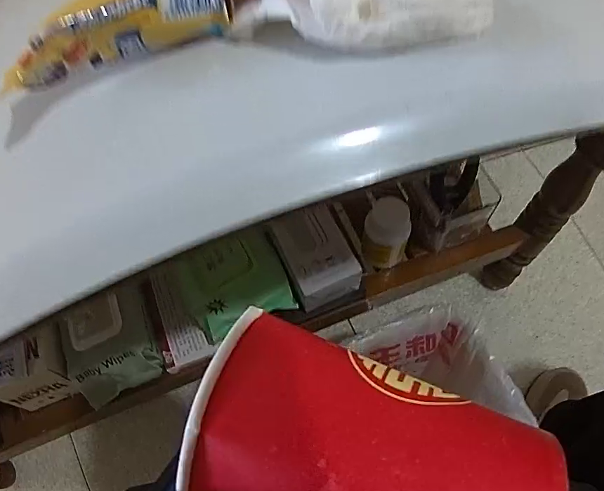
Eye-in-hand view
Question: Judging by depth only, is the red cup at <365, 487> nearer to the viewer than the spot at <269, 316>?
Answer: Yes.

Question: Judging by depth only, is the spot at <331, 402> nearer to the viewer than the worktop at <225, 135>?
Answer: Yes.

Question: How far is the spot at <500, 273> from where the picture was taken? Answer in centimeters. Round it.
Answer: 62 cm.

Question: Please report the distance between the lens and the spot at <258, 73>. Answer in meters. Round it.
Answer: 0.16 m.

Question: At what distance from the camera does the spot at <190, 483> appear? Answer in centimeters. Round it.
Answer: 8 cm.

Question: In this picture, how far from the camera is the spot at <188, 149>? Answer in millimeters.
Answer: 144 mm.

